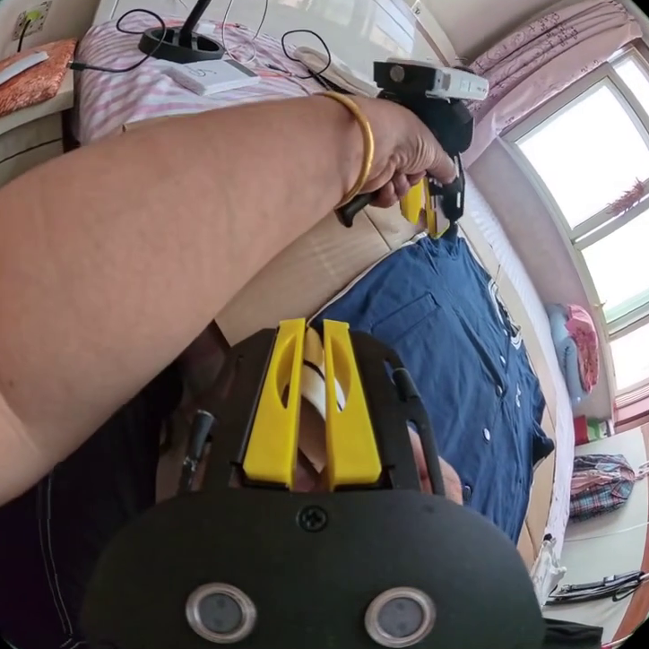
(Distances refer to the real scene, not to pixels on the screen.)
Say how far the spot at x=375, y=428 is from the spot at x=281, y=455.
1.1 inches
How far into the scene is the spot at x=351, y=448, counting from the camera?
2.6 inches
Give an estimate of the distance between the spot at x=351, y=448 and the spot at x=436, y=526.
1.2 inches
